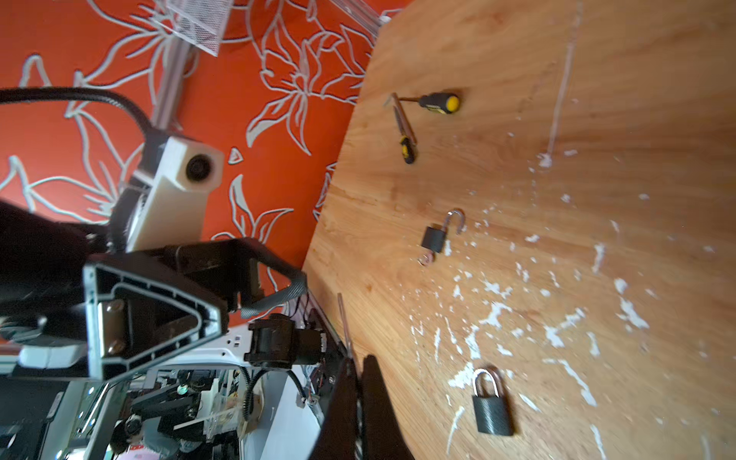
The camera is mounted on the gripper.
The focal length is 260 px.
What's the z-distance of pixel 375,373 from the camera?
approx. 8 centimeters
Relative to pixel 161,185, how far back does pixel 483,121 sit?
approx. 17 centimeters
Which object has the greater depth, pixel 261,346 or pixel 123,347?
pixel 261,346
What's the camera depth reading for pixel 651,361?
approx. 18 centimeters
Calculate the distance from pixel 651,361 to pixel 547,125.
approx. 21 centimeters
How much is the distance from pixel 375,373 to pixel 123,347?
approx. 15 centimeters
Not the pixel distance, the real one: how far is pixel 161,185 from pixel 483,121?
approx. 36 centimeters
